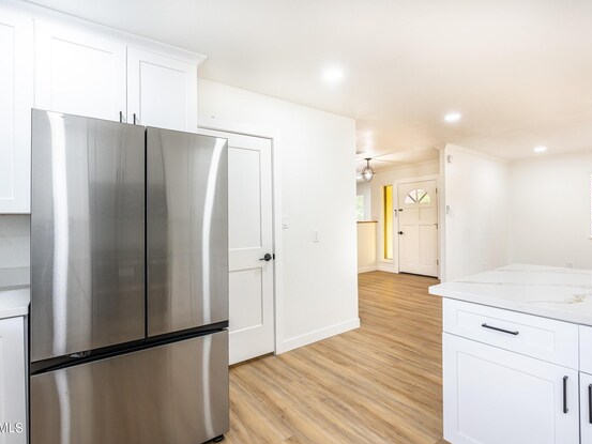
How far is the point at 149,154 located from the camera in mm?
1502

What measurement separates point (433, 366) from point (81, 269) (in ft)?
8.63

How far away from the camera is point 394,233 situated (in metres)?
7.00

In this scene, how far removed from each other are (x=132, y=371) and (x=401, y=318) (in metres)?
3.21

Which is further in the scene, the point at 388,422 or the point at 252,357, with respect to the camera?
the point at 252,357

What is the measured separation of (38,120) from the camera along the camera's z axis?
1245 millimetres

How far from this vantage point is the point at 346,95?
2.86m

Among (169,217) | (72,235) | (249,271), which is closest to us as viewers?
(72,235)

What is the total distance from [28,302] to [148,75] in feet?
4.67

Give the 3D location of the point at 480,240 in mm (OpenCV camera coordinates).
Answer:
(3277, 324, 5582)

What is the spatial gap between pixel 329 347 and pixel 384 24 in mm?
2670

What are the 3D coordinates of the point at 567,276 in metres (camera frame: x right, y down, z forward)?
(1.57, 0.31, 1.82)

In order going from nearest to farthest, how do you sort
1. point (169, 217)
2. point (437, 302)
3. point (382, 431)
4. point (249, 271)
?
point (169, 217) < point (382, 431) < point (249, 271) < point (437, 302)

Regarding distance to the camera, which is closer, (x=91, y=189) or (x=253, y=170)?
(x=91, y=189)

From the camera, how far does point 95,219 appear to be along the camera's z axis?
1.37m

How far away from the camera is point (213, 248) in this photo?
66.1 inches

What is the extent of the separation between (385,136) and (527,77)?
1.90m

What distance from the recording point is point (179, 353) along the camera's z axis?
5.18 ft

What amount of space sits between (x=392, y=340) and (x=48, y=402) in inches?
110

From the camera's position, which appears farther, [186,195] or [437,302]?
[437,302]

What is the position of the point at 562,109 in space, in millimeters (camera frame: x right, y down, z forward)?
(2868, -1212, 3380)

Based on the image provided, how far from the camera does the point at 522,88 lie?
9.20 feet

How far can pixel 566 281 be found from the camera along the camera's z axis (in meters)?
1.69
